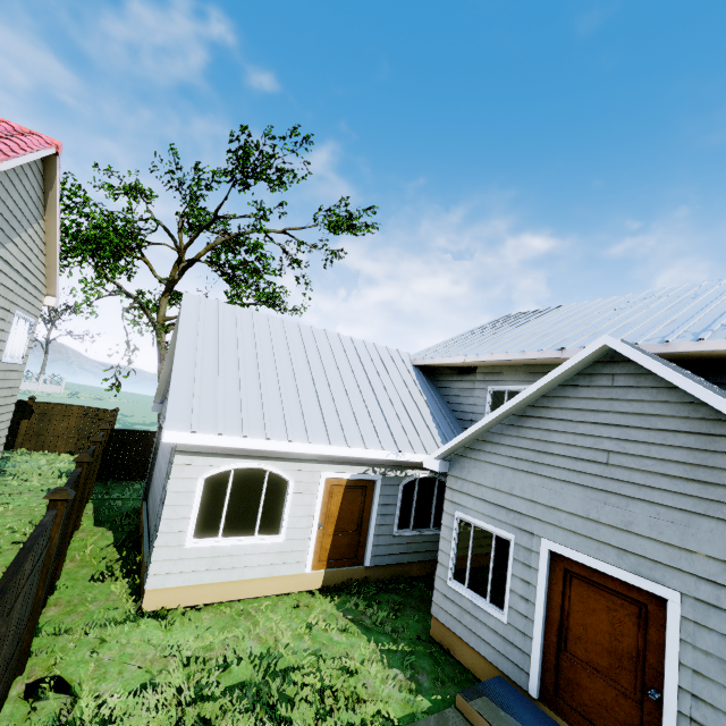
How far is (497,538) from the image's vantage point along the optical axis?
21.2ft

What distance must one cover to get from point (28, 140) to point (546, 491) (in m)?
12.3

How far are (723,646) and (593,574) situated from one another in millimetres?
1347

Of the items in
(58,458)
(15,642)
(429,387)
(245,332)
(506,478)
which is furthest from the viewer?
(58,458)

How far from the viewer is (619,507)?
496cm

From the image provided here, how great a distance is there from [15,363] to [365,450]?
1055 centimetres

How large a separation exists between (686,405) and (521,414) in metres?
2.32

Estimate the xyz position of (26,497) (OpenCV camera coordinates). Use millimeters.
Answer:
(-10511, 4201, 11344)

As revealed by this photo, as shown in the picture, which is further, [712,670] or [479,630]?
[479,630]

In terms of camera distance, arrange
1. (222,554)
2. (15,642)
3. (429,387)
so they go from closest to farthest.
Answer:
(15,642), (222,554), (429,387)

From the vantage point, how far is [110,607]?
6.67m

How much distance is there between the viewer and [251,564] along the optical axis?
758 cm

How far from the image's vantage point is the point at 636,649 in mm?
4570

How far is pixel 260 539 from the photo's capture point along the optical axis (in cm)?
768

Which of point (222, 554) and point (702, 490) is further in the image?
point (222, 554)

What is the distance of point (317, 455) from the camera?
8445mm

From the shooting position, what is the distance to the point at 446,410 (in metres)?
11.9

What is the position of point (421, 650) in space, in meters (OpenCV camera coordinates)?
(1.10, 5.39, 6.80)

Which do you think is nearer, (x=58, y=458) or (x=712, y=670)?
(x=712, y=670)

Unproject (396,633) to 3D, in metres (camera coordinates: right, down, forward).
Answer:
(0.66, 5.37, 7.20)

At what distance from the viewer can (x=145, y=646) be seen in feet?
19.1

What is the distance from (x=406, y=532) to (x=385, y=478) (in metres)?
1.69

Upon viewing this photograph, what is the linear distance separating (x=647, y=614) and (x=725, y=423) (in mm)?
2550
